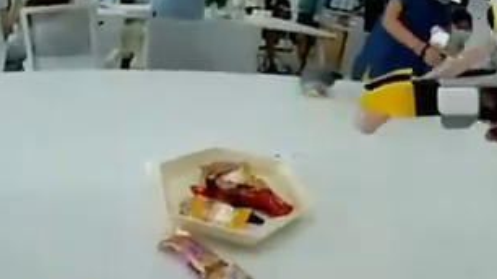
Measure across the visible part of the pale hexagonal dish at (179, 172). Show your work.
Actual span: about 20.5 cm
Edge pixels: (161, 182), (306, 211)
Span in the image = sqrt((306 - 161)^2 + (211 - 182)^2) = 148 px
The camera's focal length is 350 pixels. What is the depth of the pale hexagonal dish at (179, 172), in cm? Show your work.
Distance = focal length * actual span / span in the image = 350 * 20.5 / 148 = 48.5 cm
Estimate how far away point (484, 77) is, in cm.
24.3
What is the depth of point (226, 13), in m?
3.124
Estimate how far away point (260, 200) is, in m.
0.458
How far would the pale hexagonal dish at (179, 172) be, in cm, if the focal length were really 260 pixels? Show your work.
Distance = focal length * actual span / span in the image = 260 * 20.5 / 148 = 36.0 cm
